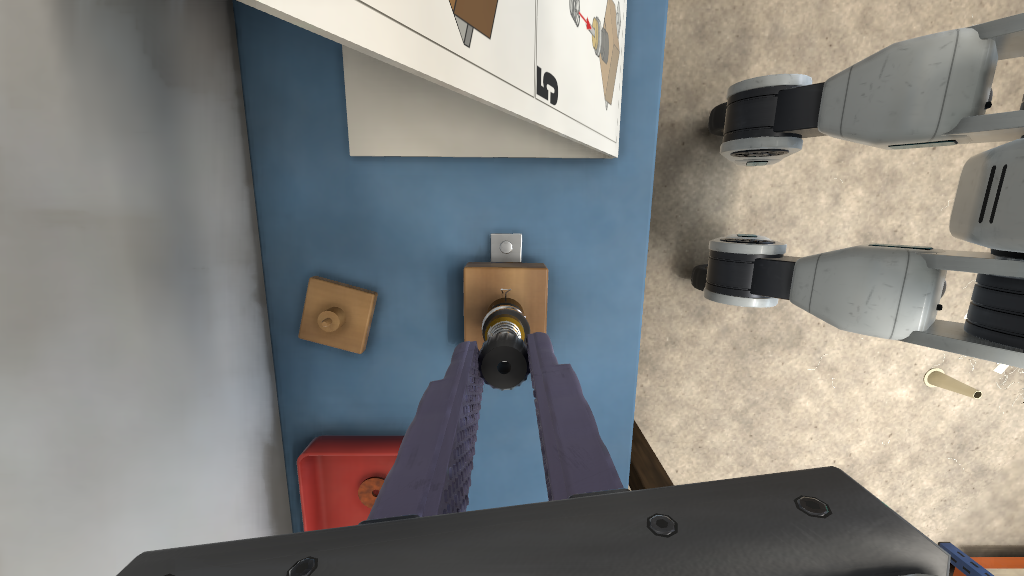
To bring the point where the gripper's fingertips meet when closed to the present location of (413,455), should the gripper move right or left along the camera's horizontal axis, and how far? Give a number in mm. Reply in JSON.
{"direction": "left", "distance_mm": 24}

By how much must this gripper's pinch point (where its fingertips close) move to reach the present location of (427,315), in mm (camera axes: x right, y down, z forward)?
(-63, -15, 107)

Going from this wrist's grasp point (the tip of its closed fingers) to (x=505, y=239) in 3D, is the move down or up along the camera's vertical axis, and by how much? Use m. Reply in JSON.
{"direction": "up", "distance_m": 0.073}

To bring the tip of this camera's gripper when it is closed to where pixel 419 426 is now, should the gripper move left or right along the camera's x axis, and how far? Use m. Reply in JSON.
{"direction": "left", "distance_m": 0.025}

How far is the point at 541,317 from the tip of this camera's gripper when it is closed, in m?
0.085

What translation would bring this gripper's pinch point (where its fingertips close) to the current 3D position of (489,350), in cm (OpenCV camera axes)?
(-0.7, -0.7, -1.6)

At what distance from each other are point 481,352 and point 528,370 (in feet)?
0.080

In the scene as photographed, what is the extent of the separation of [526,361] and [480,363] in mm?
22

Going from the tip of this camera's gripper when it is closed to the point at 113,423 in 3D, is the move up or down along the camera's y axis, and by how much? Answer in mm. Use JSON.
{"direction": "down", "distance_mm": 29}

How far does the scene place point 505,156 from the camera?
0.937 feet

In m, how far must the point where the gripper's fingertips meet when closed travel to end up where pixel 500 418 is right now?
0.145

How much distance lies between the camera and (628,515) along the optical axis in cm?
6.6

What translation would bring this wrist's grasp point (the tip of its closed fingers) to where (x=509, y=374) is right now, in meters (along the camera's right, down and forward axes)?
(0.003, 0.005, -0.013)

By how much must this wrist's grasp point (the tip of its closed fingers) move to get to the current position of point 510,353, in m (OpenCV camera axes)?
(0.003, -0.005, -0.016)

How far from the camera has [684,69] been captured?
3.340 ft

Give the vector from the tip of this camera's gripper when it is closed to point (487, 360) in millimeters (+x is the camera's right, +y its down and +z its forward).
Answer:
(-8, -2, -15)

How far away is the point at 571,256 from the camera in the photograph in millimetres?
304

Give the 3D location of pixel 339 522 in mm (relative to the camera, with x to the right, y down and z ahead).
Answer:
(-150, 204, 343)

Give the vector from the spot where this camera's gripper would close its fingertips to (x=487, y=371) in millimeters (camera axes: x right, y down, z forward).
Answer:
(-8, 4, -14)

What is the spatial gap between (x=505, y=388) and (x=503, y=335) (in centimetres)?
2.6
